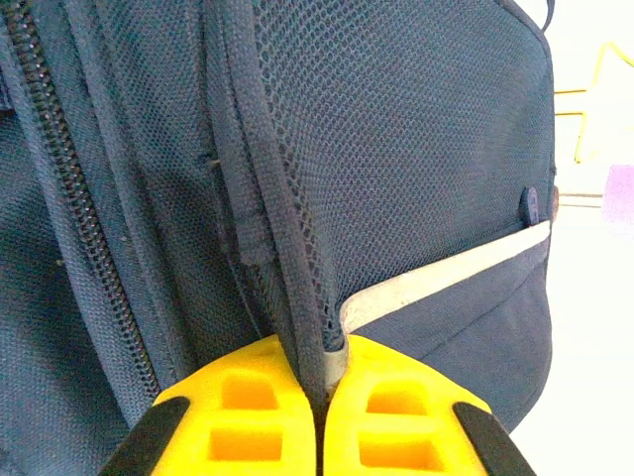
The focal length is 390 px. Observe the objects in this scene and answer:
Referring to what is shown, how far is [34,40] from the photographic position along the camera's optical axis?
0.073 metres

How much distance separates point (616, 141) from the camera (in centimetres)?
40.2

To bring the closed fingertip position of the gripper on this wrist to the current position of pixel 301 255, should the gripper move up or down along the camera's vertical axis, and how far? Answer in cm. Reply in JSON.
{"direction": "up", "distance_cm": 2.6}

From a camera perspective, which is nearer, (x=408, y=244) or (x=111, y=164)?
(x=111, y=164)

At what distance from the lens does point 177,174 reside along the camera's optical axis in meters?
0.080

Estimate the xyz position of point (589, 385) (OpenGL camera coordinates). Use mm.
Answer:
(415, -225, -580)

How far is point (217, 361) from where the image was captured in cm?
7.6

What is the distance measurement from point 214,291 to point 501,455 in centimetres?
6.1

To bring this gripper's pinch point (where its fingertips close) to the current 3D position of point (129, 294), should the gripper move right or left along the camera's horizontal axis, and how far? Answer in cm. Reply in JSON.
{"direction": "left", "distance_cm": 4.2}

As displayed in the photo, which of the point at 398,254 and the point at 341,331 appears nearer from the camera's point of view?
the point at 341,331

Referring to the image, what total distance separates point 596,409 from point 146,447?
0.708 metres

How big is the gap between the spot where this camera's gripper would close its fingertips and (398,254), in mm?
38

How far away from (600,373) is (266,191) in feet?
2.318

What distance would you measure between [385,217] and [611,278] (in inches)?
27.71

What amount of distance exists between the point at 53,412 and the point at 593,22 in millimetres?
595

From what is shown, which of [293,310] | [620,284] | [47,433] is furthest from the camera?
[620,284]

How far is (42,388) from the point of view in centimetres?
9.7

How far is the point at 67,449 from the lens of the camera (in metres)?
0.102

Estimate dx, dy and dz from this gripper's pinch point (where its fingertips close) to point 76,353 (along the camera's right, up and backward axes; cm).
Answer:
(-6.3, -0.1, -0.4)

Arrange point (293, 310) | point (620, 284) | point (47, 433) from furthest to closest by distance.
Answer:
point (620, 284)
point (47, 433)
point (293, 310)

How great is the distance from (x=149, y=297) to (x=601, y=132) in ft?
1.609

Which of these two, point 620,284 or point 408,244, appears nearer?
point 408,244

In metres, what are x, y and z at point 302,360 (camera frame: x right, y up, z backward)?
(-0.003, -0.024, -0.075)

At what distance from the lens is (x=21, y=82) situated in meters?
0.072

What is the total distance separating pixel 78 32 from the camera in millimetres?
73

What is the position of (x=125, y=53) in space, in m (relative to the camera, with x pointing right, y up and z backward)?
(-0.037, 0.036, -0.075)

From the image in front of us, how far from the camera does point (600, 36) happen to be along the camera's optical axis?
450mm
